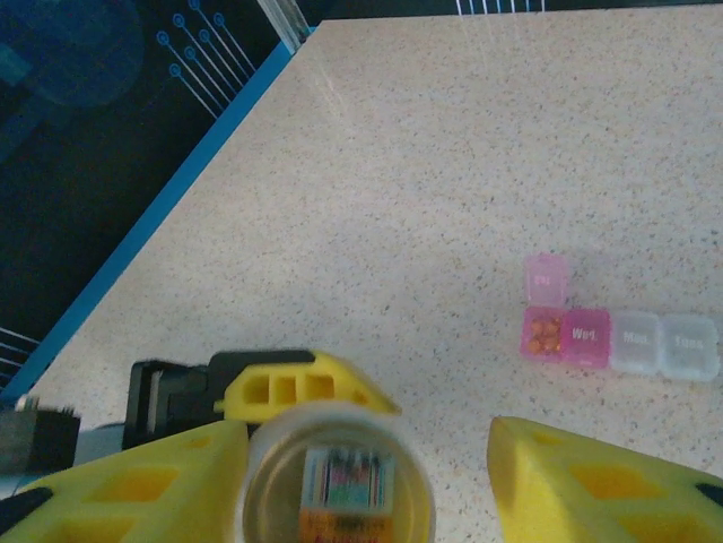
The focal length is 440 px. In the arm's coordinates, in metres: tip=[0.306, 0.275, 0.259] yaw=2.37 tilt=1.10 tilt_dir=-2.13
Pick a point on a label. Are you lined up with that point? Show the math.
Label: pixel (347, 487)
Spot straight below the gripper: (517, 528)
Error right in the image ≈ -0.015 m
Error up in the image ≈ -0.005 m (measured in the arm's xy plane; from this camera angle, the point appears above the landing spot)
Image right, in the arm's axes = (cos(yaw), sin(yaw)) = (cos(2.37), sin(2.37)) = (-0.717, 0.697)
Image up, in the arm's axes = (-sin(yaw), cos(yaw)) = (-0.697, -0.717)
Move = error right · image right + error up · image up = -0.015 · (-0.717, 0.697) + (-0.005) · (-0.697, -0.717) = (0.014, -0.007) m
Target = tip + move = (0.306, 0.275) + (0.014, -0.007) = (0.320, 0.268) m
Length of the move = √(0.014² + (-0.007)²) = 0.016 m
Lined up (within 0.02 m)? 0.016 < 0.02, so yes
